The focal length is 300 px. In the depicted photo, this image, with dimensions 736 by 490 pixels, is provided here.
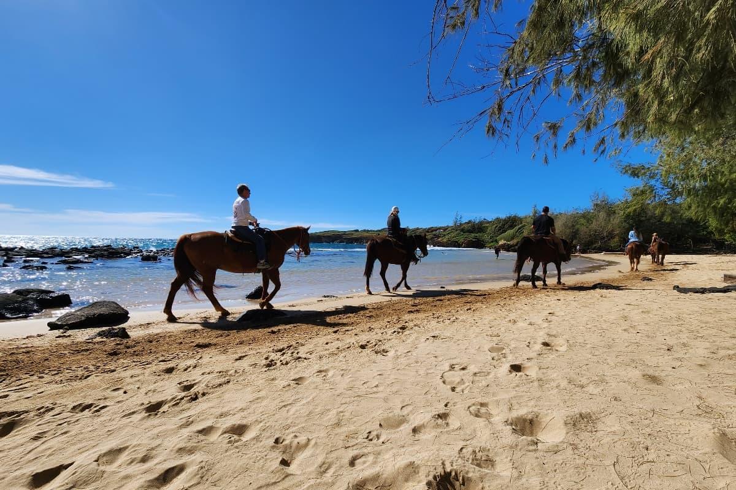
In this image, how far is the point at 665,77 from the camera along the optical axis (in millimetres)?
3311

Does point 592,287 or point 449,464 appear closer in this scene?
point 449,464

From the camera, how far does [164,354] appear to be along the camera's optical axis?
4.09 meters

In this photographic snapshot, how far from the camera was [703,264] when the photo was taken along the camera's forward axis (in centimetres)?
1781

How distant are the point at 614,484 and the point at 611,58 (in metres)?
5.61

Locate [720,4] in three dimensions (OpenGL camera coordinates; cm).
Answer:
(303, 206, -256)

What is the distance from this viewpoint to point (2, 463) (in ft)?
6.33

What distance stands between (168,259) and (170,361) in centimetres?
3322

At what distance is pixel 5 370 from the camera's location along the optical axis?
352cm

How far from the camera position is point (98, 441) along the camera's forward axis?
2105 mm

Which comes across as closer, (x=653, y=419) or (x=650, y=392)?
(x=653, y=419)

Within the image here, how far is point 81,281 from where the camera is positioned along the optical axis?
569 inches

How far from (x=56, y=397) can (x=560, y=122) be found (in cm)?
764

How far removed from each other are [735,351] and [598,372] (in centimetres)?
185

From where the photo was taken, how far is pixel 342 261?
2656 cm

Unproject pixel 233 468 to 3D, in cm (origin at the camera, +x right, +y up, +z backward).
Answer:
(-79, -133, -177)

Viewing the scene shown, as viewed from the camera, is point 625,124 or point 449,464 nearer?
point 449,464

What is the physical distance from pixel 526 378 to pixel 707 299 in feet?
21.8

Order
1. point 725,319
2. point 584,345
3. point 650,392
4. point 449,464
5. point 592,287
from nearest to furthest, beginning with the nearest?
point 449,464
point 650,392
point 584,345
point 725,319
point 592,287

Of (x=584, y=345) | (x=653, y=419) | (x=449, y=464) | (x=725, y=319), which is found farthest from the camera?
(x=725, y=319)

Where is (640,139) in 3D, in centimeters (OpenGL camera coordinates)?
(474, 184, -519)

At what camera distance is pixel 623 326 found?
448cm

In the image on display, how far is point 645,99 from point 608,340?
312 cm
